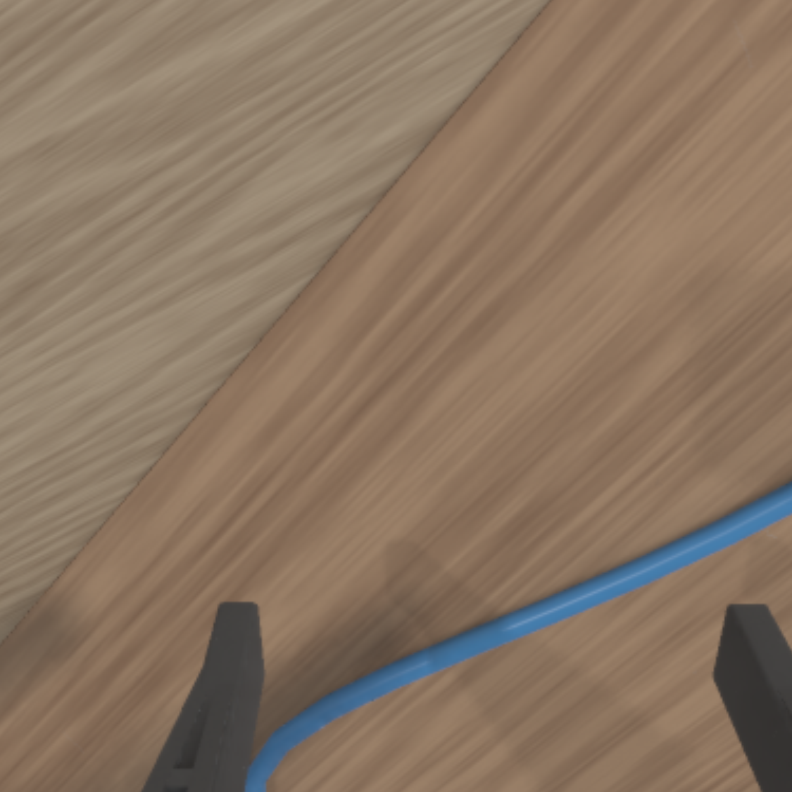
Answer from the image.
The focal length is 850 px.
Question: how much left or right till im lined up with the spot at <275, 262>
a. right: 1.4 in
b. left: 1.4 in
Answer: b

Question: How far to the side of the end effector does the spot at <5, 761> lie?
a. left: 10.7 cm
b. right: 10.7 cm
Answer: a

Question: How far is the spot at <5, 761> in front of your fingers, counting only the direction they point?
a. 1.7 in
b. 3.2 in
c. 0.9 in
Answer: a

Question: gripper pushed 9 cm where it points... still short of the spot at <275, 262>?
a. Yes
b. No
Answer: b

